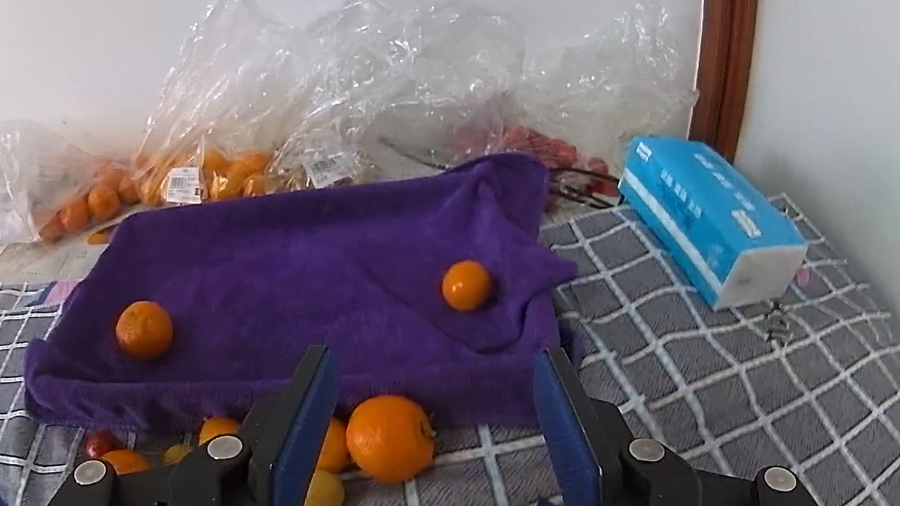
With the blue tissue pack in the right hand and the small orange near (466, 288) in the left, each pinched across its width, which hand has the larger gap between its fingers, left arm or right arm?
right arm
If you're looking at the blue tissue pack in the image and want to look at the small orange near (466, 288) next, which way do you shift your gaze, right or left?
left
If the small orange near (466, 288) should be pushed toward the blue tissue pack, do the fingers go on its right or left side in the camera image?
left
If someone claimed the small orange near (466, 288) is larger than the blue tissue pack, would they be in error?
yes
